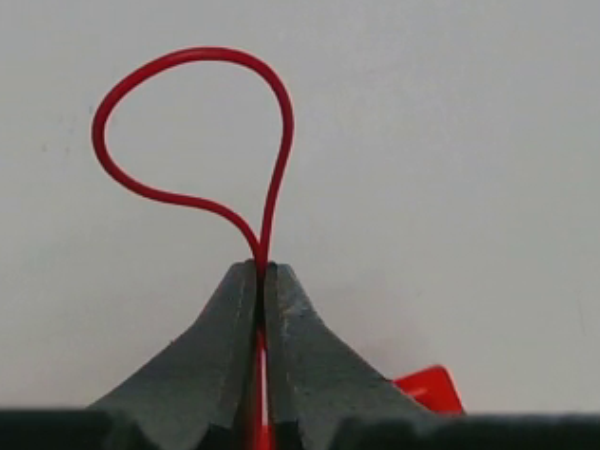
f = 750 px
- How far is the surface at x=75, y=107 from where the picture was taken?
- I'd say 46.7 cm.
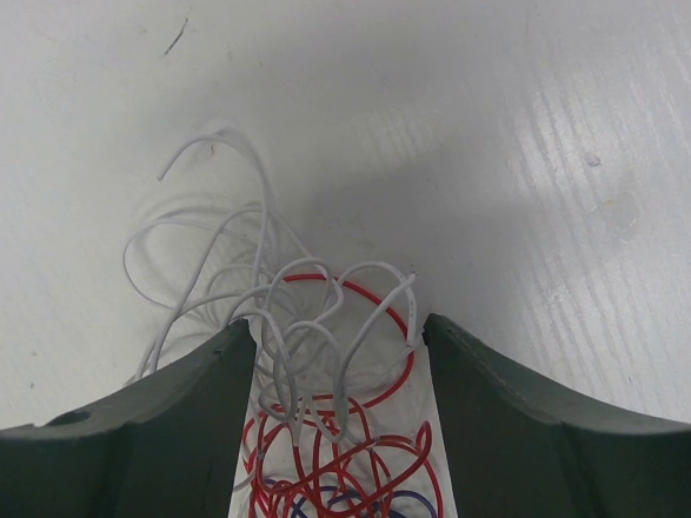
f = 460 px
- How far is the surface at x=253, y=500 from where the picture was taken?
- I'd say 17.6 cm.
